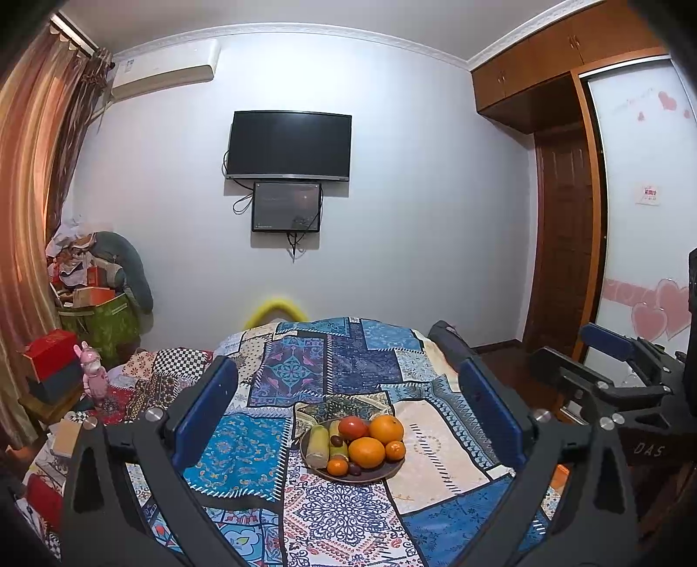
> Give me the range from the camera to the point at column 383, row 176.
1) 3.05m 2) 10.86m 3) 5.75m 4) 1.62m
4)
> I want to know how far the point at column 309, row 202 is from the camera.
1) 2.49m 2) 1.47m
2)
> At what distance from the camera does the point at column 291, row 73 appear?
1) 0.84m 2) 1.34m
2)
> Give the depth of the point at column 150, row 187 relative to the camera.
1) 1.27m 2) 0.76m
1)
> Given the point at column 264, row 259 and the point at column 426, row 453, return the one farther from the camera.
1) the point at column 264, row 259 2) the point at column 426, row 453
1)
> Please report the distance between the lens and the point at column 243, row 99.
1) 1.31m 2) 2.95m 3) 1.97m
1)
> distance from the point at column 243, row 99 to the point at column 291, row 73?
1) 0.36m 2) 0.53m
1)
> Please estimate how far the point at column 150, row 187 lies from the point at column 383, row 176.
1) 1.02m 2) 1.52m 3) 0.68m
2)
